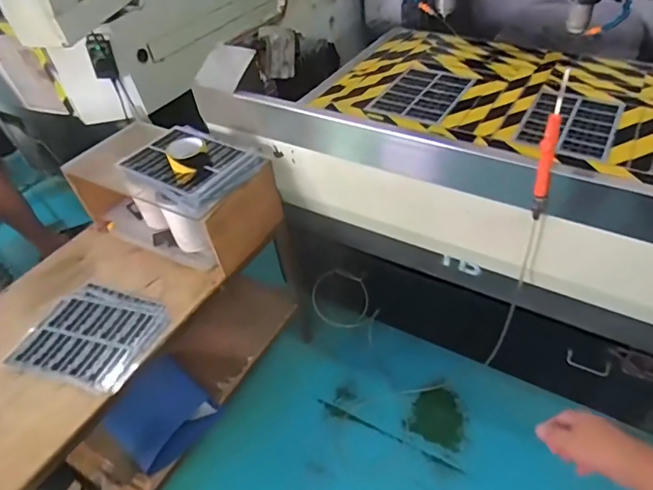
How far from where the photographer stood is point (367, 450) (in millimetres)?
1424

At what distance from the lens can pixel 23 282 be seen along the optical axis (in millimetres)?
1236

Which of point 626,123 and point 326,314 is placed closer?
point 626,123

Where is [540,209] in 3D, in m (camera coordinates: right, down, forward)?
(0.402, -0.067, 0.837)

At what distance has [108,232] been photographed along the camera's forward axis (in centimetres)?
132.6

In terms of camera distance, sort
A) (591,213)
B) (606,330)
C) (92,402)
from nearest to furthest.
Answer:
(591,213), (92,402), (606,330)

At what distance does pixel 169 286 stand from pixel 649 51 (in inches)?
78.21

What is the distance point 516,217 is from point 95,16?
1.45m

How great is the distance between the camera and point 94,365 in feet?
3.35

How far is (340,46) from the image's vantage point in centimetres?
168.3

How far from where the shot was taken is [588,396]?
1.27m

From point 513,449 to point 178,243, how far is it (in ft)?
3.69

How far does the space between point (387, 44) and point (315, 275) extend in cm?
76.1

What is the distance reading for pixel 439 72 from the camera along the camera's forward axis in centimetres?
126.5

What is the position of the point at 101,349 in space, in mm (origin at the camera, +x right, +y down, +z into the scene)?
(-484, 228, 1049)

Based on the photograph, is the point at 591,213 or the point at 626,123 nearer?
the point at 591,213

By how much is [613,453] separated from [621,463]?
0.052ft

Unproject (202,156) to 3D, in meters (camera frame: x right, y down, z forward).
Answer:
(-0.292, -0.211, 1.129)

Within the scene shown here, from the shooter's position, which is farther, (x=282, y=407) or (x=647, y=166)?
(x=282, y=407)

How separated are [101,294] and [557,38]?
4.940 ft

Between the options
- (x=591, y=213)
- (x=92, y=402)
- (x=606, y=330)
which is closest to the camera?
(x=591, y=213)

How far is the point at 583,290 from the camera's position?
3.012ft

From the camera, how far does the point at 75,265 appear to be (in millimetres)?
1256
